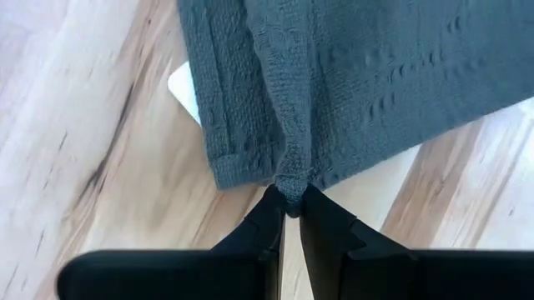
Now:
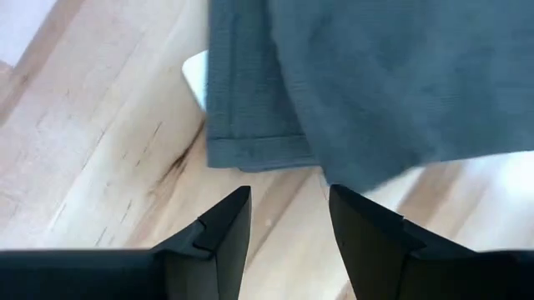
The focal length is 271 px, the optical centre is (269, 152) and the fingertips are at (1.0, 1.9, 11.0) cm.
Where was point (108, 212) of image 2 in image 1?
[17, 245]
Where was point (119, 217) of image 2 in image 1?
[32, 252]
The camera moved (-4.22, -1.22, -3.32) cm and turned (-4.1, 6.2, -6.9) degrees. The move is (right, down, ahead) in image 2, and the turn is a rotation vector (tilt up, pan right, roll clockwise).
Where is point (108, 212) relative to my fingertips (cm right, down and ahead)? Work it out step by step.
Same point in image 1: (17, 245)
Lens distortion: small
Without the rotation = (17, 245) rotated by (4.1, -6.2, 6.9) degrees = (-48, 198)
Disparity in x = -48 - 108 = -156 px
Pixels from centre = -48 - 269 = -317 px
Depth = (focal length * move right - pixels from centre * move ahead) / disparity = (271 * (-4.22) - (-317) * (-3.32)) / (-156) = (-1143.62 - 1052.44) / (-156) = -2196.06 / (-156) = 14.1 cm
Right of the camera = (x - centre x) * depth / focal length = (108 - 269) * 14.1 / 271 = -8.4 cm
Down from the camera = (y - centre y) * depth / focal length = (212 - 152) * 14.1 / 271 = 3.1 cm
From the fingertips = (right, down, depth) - fingertips = (-8.4, 3.1, 14.1) - (1.0, 1.9, 11.0) = (-9.4, 1.2, 3.1) cm
Between the fingers? no
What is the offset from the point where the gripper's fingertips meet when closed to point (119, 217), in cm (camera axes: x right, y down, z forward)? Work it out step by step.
Same point in image 1: (32, 252)
Lens distortion: small
Without the rotation = (32, 252) rotated by (4.1, -6.2, 6.9) degrees = (-30, 207)
Disparity in x = -30 - 119 = -149 px
Pixels from centre = -30 - 269 = -299 px
Depth = (focal length * move right - pixels from centre * move ahead) / disparity = (271 * (-4.22) - (-299) * (-3.32)) / (-149) = (-1143.62 - 992.68) / (-149) = -2136.3 / (-149) = 14.3 cm
Right of the camera = (x - centre x) * depth / focal length = (119 - 269) * 14.3 / 271 = -7.9 cm
Down from the camera = (y - centre y) * depth / focal length = (217 - 152) * 14.3 / 271 = 3.4 cm
From the fingertips = (right, down, depth) - fingertips = (-7.9, 3.4, 14.3) - (1.0, 1.9, 11.0) = (-8.9, 1.5, 3.3) cm
Between the fingers? no
